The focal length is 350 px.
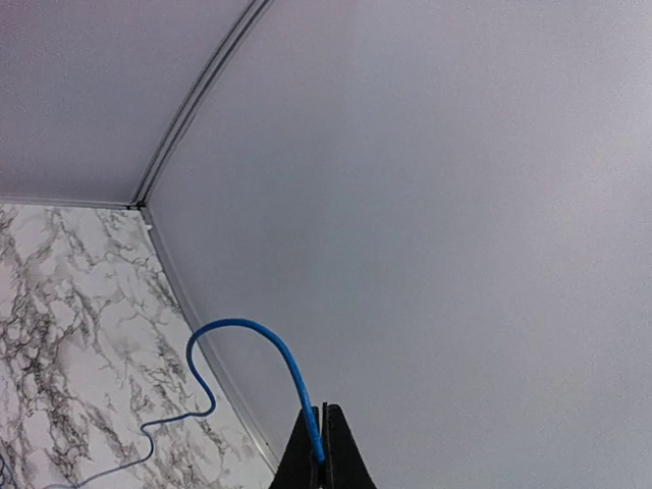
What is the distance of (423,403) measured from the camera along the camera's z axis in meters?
0.413

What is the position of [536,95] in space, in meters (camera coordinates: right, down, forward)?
(0.256, -0.171, 0.332)

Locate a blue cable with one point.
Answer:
[270,334]

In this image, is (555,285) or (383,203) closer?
(555,285)

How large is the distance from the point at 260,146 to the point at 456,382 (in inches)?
18.58

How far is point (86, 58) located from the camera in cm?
47.6

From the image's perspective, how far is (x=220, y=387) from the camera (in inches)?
23.45

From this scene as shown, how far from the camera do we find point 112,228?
67.7cm

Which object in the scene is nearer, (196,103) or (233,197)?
(233,197)

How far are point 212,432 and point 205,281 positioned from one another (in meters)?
0.288

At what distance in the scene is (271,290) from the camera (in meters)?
0.562

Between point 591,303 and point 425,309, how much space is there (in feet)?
0.669

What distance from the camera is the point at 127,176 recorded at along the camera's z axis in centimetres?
75.7

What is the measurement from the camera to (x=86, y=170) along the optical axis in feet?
2.179

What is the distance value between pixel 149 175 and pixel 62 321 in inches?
16.97

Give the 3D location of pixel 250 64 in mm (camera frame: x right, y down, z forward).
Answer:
(-129, -336, 602)

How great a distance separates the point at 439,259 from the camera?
0.408 metres

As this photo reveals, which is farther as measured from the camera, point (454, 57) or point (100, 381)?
point (100, 381)
